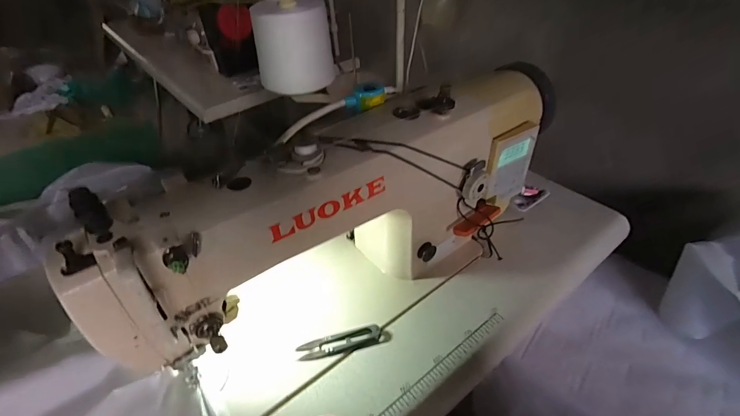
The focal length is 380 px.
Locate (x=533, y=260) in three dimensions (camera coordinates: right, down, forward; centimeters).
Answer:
(27.9, 9.0, 65.6)

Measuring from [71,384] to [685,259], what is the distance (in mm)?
854

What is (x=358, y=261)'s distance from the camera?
0.561 m

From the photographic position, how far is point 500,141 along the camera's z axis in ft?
1.553

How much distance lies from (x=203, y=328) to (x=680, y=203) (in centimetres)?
88.1

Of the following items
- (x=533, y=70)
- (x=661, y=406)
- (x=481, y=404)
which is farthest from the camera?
(x=481, y=404)

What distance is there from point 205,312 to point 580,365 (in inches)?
23.10

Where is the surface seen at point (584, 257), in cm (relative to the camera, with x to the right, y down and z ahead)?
(34.9, 8.0, 62.6)

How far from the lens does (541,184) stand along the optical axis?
0.700 m

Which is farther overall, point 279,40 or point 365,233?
point 279,40

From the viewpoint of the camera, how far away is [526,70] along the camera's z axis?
534 millimetres

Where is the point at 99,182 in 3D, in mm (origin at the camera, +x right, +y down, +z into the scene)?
(-1193, -113, 1638)

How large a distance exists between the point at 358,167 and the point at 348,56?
0.996 metres

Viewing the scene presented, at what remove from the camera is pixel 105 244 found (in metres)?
0.275

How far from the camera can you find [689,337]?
0.670 metres

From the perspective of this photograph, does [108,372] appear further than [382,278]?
No

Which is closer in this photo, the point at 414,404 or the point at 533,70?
the point at 414,404

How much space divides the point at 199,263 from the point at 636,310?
0.770m

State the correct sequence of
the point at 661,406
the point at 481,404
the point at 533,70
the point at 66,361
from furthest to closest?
the point at 481,404 → the point at 661,406 → the point at 533,70 → the point at 66,361

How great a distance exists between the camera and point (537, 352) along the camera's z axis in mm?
632

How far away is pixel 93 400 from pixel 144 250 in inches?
6.90

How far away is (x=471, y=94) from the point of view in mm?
567

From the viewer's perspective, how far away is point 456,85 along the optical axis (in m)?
0.587
